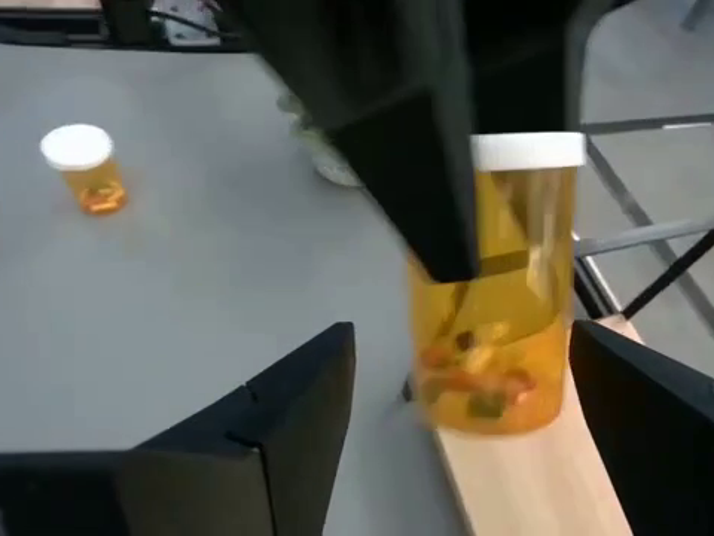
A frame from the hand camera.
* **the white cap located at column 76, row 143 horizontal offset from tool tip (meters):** left: 0.290
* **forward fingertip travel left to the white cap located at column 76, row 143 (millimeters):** 291
